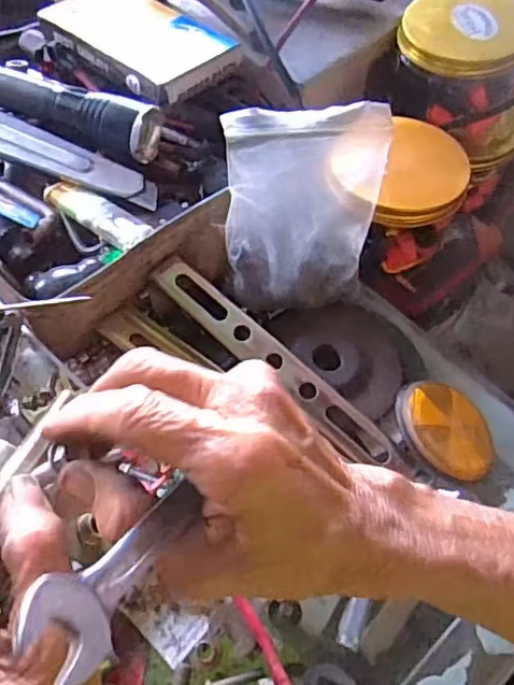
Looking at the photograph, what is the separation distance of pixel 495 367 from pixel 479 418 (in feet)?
0.57

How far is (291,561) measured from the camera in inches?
8.76

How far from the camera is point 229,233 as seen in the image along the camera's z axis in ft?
1.17

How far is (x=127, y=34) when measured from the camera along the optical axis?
16.49 inches

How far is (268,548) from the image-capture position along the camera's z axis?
0.709ft

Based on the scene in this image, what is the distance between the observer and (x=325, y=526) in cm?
22.9

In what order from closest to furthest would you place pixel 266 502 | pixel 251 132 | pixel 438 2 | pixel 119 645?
pixel 266 502 → pixel 119 645 → pixel 251 132 → pixel 438 2

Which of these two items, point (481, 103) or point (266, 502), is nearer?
point (266, 502)

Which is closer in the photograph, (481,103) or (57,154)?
(57,154)

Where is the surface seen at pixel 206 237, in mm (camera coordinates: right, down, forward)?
(-30, -63, 364)

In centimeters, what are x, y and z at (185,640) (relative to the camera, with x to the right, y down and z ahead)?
(-3.5, 13.9, 29.9)

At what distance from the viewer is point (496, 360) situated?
51.5 cm

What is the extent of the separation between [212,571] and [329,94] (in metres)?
0.33

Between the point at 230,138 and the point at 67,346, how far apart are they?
0.489ft

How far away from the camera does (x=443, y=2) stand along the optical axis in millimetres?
420

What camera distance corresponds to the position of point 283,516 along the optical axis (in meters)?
0.21

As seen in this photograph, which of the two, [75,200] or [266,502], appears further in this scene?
[75,200]

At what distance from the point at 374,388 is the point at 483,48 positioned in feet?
0.78

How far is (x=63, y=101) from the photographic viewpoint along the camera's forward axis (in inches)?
14.72

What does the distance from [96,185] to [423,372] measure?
224 millimetres

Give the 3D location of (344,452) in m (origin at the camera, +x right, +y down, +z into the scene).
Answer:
(0.044, 0.056, 0.333)

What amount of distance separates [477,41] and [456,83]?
2.8 cm

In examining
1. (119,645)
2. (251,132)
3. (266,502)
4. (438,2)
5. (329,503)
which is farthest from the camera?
(438,2)
